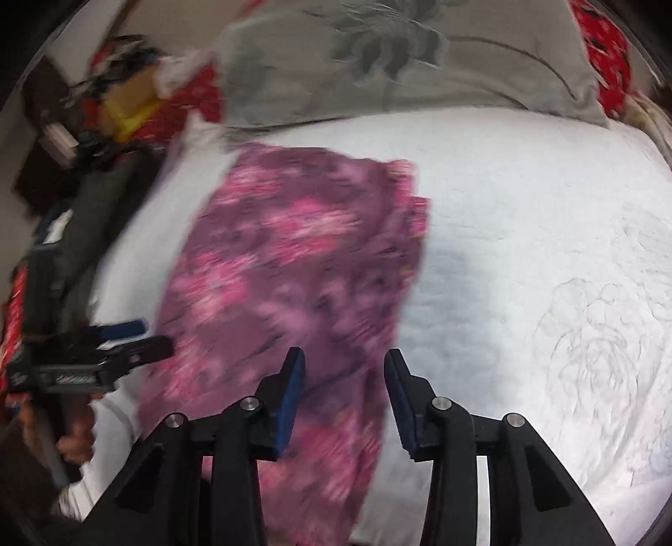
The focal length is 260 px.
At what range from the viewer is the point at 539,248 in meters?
0.133

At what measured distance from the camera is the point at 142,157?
0.509 meters

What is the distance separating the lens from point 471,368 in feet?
0.409

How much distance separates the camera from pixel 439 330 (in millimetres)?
141

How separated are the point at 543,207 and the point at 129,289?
0.521m

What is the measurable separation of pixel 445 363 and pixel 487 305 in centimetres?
4.3

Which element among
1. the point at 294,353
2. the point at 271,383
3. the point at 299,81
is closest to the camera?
the point at 271,383

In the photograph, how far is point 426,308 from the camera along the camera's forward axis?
150 mm

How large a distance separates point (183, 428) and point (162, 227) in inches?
15.90

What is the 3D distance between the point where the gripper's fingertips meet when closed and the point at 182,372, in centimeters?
11.6

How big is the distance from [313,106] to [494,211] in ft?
0.981

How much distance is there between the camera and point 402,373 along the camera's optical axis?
0.095 m

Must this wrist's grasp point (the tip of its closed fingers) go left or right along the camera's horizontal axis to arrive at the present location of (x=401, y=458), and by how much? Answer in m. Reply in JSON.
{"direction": "right", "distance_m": 0.034}

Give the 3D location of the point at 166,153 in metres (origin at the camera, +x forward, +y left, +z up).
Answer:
(0.593, 0.532, 0.412)

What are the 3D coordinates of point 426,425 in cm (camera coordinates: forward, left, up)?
(6.9, -2.7, -4.3)

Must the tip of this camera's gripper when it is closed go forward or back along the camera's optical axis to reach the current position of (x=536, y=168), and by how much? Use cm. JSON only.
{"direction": "forward", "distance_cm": 2.7}

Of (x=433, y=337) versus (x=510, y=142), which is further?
(x=510, y=142)

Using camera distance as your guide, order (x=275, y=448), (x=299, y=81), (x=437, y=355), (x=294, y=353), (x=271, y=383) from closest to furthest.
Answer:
(x=275, y=448)
(x=271, y=383)
(x=294, y=353)
(x=437, y=355)
(x=299, y=81)

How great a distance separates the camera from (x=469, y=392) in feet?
0.392

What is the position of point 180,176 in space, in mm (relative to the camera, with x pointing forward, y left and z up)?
(450, 343, 240)

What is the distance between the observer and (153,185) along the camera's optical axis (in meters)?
0.562

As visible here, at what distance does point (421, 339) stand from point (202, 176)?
0.430 metres

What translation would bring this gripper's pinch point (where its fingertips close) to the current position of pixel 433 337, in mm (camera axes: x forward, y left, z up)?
(11, -53, 7)

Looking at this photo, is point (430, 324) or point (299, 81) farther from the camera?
point (299, 81)

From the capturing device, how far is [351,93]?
10.99 inches

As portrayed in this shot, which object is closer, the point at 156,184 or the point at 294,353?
the point at 294,353

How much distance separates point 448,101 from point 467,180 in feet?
0.531
